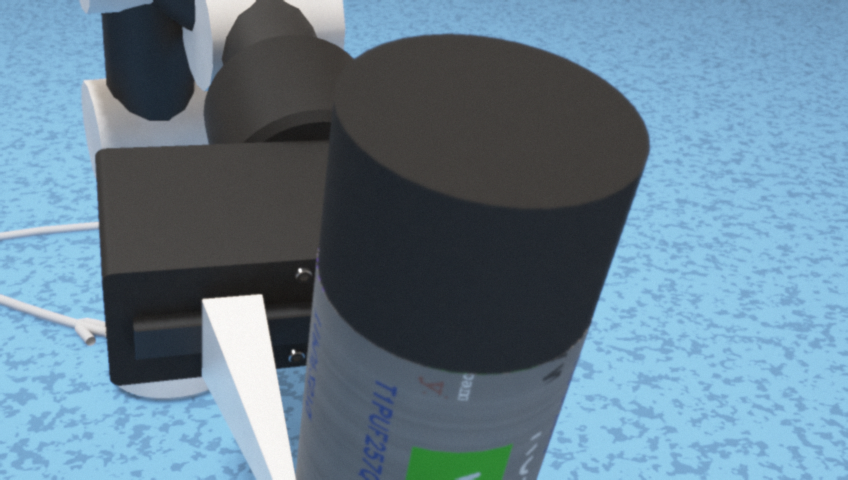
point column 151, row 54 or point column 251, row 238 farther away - point column 151, row 54
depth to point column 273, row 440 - 9.9 inches
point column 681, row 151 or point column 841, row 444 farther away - point column 681, row 151
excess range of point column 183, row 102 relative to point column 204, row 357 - 7.3 inches
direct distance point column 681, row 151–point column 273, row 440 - 28.9 inches
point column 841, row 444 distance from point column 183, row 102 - 14.6 inches
